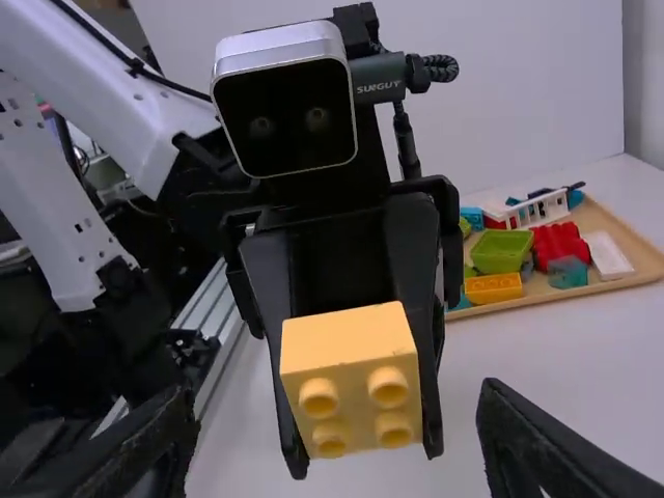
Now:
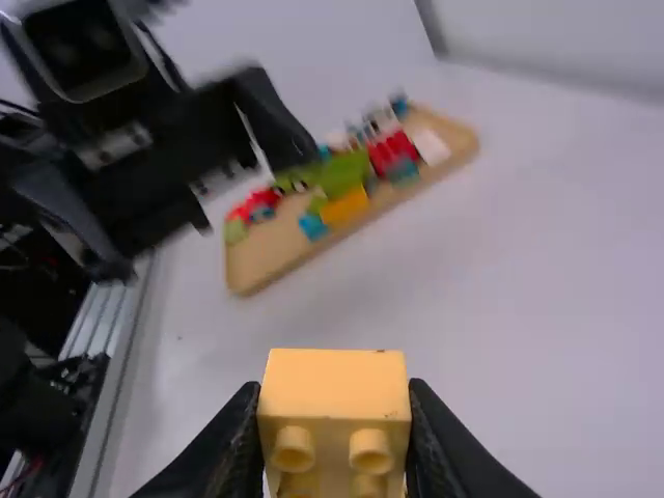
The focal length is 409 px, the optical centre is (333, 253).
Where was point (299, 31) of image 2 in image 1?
[489, 91]
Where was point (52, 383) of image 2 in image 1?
[168, 346]
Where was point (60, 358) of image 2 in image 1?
[174, 325]
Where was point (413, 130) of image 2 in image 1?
[586, 226]
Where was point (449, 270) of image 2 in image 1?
[608, 405]
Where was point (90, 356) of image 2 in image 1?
[204, 336]
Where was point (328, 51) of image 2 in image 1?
[510, 117]
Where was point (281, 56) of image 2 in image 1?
[462, 110]
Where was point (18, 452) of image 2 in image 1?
[127, 402]
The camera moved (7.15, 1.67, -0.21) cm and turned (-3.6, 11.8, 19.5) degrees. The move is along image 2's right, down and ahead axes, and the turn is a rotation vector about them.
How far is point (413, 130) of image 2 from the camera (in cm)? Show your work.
Same point in image 1: (586, 226)
Lens distortion: small
Corrected for the turn = (586, 226) rotated by (3.6, -11.8, -19.5) degrees = (460, 141)
Parallax in x = 460 - 413 = 47 px
Pixels from centre = 460 - 333 = 127 px
Depth = (focal length * move right - pixels from centre * move ahead) / parallax = (409 * 7.15 - 127 * (-0.21)) / 47 = (2924.35 - (-26.67)) / 47 = 2951.02 / 47 = 62.8 cm
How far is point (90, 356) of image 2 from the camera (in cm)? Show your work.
Same point in image 1: (204, 336)
Lens distortion: small
Corrected for the turn = (204, 336) rotated by (3.6, -11.8, -19.5) degrees = (143, 371)
Parallax in x = 143 - 90 = 53 px
Pixels from centre = 143 - 333 = -190 px
Depth = (focal length * move right - pixels from centre * move ahead) / parallax = (409 * 7.15 - (-190) * (-0.21)) / 53 = (2924.35 - 39.9) / 53 = 2884.45 / 53 = 54.4 cm
